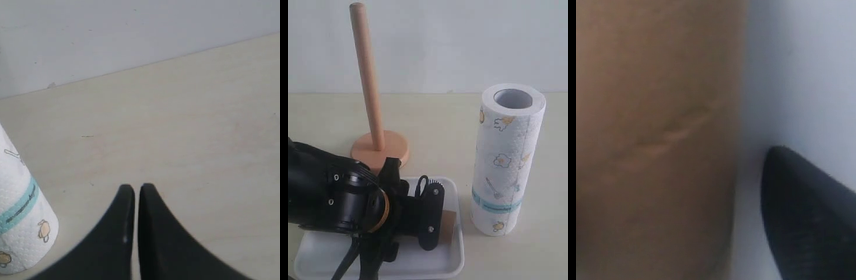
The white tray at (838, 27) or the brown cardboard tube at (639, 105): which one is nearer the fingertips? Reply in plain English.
The brown cardboard tube is nearest.
